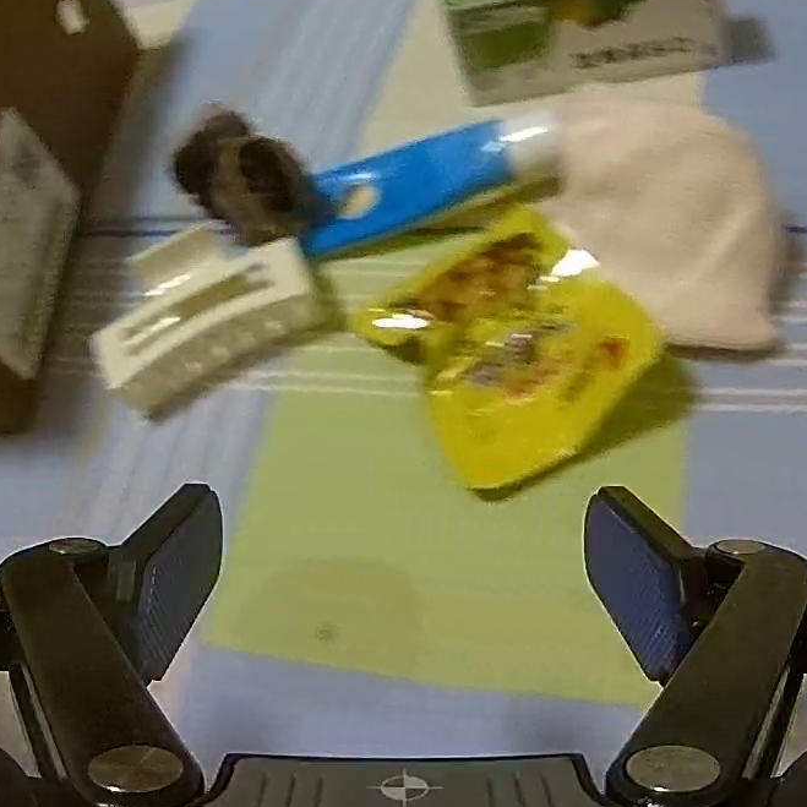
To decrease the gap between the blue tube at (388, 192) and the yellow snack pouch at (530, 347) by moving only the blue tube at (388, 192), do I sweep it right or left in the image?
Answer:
Right.
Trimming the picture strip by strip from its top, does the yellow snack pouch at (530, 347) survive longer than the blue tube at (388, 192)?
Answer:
Yes.
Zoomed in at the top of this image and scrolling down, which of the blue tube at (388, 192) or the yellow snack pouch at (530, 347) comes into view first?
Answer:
The blue tube.
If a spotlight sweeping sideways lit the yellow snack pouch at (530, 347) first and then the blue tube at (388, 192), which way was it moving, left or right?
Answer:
Left.
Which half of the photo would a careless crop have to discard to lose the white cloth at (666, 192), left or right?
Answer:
Right.
